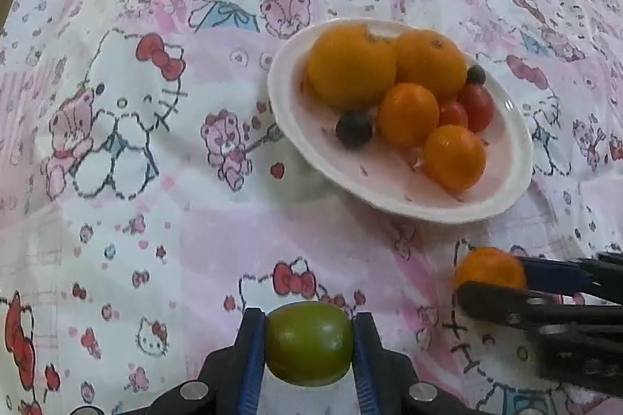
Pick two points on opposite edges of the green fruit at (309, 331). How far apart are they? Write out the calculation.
Actual size ≈ 2.8 cm
Edges: (309, 300), (309, 387)
Size in pixels = 387 - 300 = 87 px
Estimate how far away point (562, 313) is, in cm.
12.2
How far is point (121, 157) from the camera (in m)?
0.199
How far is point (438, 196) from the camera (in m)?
0.222
